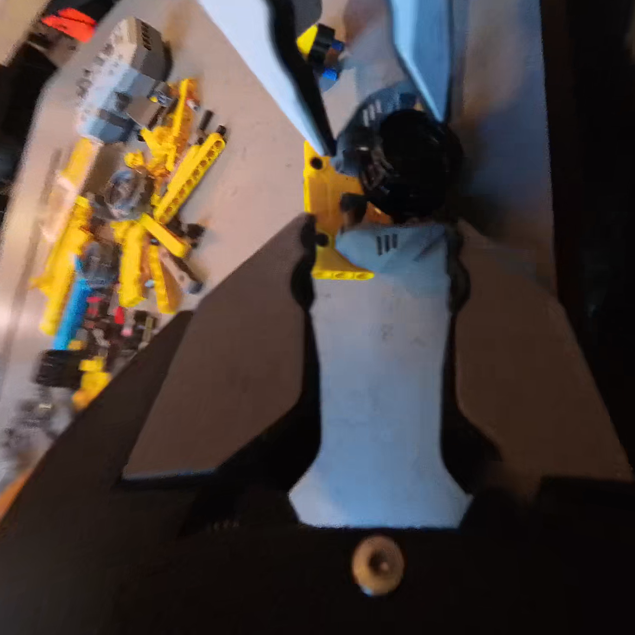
<question>How far off is the point at (285, 576) from whoever took this picture?</question>
<answer>It's roughly 54 mm from the lens.</answer>
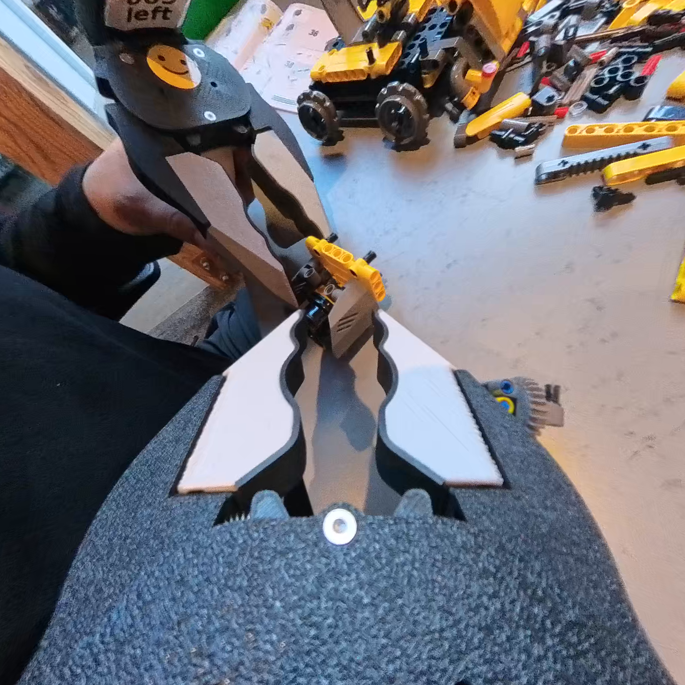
<question>How far off is the grey toothed rack seen at (600, 161) from whoever took this picture?</question>
<answer>It's roughly 149 mm from the lens.</answer>
